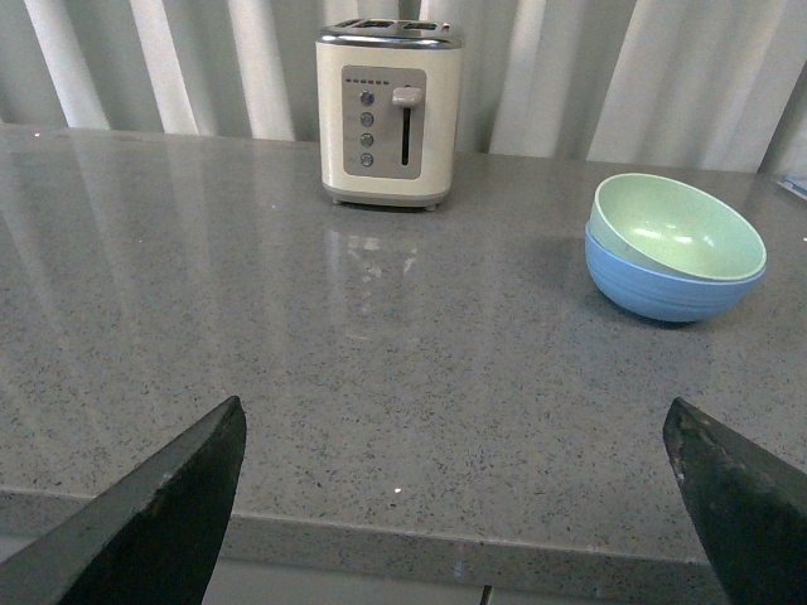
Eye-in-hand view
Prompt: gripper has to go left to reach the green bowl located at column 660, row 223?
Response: No.

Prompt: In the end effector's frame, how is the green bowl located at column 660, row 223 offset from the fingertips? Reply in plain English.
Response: You'd move 223 mm right, 89 mm down and 352 mm forward.

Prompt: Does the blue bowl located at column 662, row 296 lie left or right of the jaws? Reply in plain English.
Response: Right!

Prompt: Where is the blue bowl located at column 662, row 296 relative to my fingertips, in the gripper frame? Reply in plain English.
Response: Using the gripper's own axes, the move from the fingertips to the blue bowl located at column 662, row 296 is 181 mm right, 105 mm down and 243 mm forward.

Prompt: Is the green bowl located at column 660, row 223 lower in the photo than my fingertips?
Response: No.

